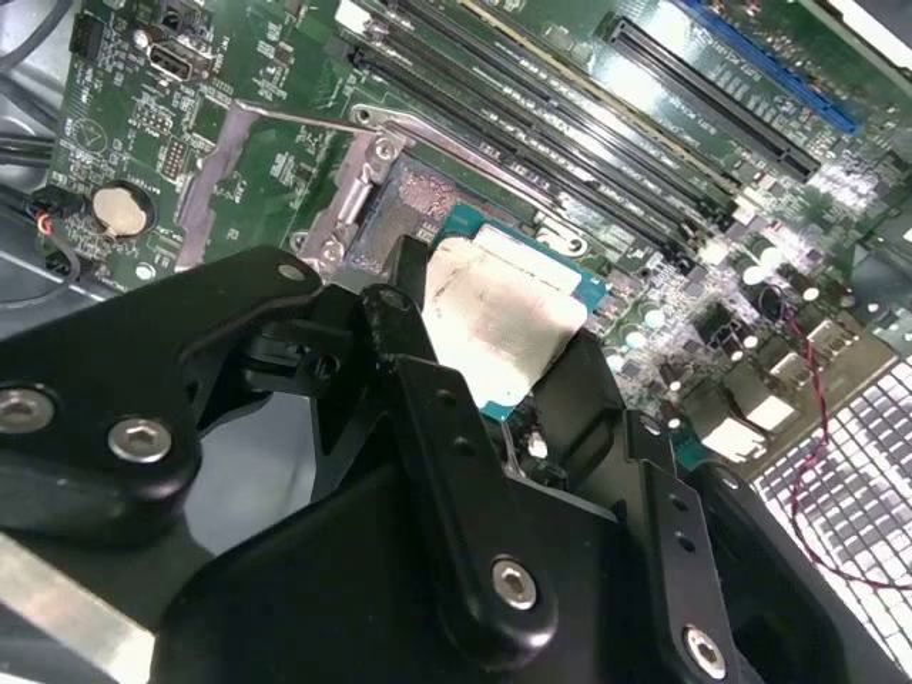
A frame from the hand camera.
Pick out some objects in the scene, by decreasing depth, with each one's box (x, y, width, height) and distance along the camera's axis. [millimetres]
- metal mesh grille: [754, 363, 158, 311], 285 mm
- red wire: [36, 211, 17, 24], 207 mm
- black RAM slot: [395, 0, 335, 221], 205 mm
- green motherboard: [50, 0, 862, 412], 204 mm
- black RAM slot: [353, 47, 332, 205], 187 mm
- black RAM slot: [608, 19, 211, 163], 181 mm

